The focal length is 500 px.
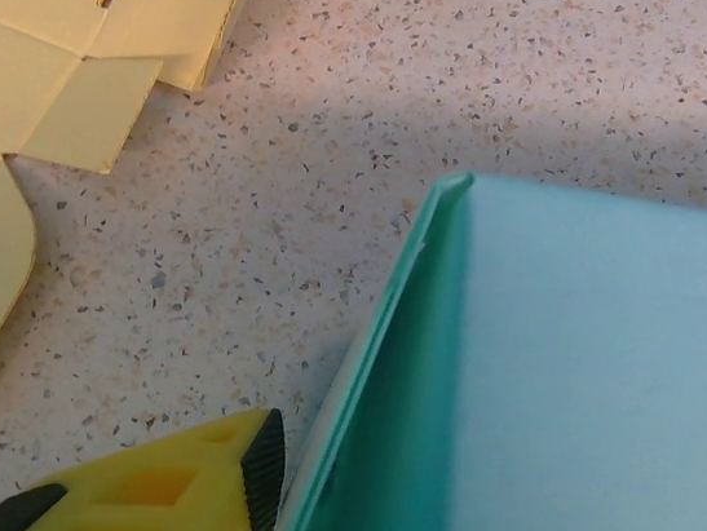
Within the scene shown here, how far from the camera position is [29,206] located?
151 mm

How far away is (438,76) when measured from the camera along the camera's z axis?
0.547ft

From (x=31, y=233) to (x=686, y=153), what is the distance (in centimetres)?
20.2

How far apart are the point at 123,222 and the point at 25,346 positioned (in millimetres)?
44

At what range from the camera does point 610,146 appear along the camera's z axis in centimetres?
16.2

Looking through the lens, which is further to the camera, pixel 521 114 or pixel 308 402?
pixel 521 114

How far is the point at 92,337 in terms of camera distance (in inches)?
5.64

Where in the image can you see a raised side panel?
(387, 368)

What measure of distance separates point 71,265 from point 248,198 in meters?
0.055

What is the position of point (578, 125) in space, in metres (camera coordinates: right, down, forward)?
(0.075, -0.046, 0.164)

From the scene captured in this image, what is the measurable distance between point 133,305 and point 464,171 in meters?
0.108

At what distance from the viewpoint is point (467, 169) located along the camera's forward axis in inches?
6.25

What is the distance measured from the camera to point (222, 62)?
165mm

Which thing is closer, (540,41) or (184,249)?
(184,249)

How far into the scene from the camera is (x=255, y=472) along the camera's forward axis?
0.073 m

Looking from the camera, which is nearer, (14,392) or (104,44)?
(14,392)

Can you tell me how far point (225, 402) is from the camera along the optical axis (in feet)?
0.460

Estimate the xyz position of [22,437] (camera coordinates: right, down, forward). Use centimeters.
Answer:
(-8.9, 4.6, 13.7)
